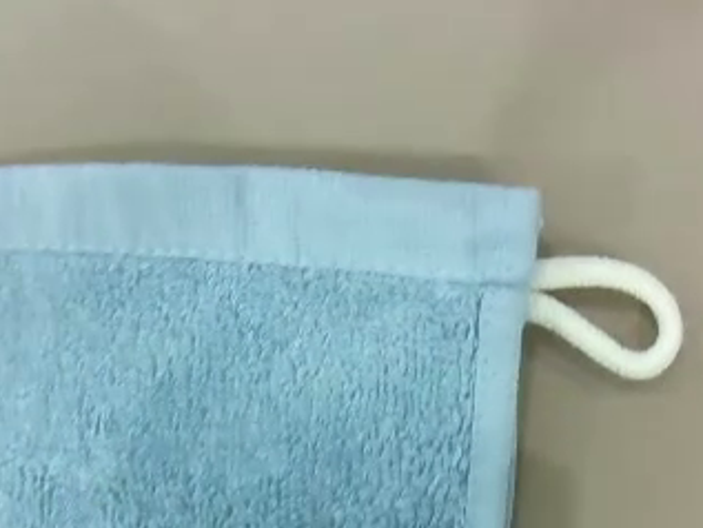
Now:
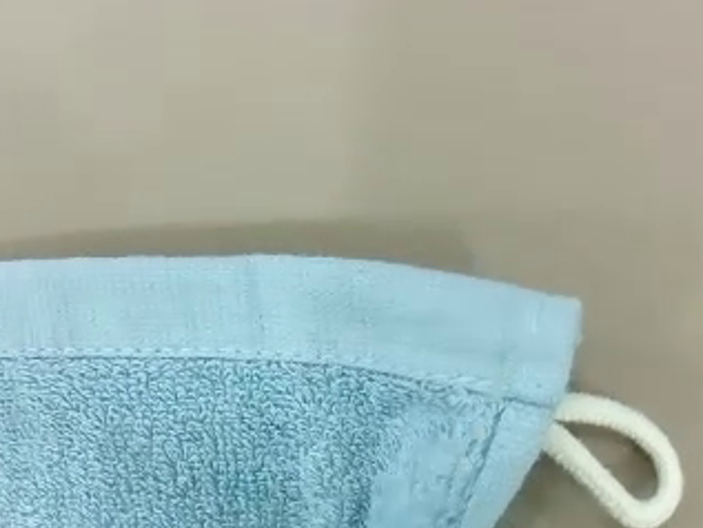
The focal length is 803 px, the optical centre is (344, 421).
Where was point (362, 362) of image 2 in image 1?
[340, 264]
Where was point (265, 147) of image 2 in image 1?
[268, 80]
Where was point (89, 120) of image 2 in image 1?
[115, 52]
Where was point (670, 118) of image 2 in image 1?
[651, 70]
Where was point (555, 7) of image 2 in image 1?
out of view
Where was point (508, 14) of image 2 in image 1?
out of view
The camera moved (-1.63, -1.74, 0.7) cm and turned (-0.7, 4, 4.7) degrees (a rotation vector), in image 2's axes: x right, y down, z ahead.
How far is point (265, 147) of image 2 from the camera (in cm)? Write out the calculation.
Same point in image 1: (268, 80)
Lens distortion: too large to triangulate
Depth by eye ≈ 13.7 cm
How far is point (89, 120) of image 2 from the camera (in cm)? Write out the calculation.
Same point in image 1: (115, 52)
Lens distortion: too large to triangulate
Depth by eye ≈ 13.8 cm
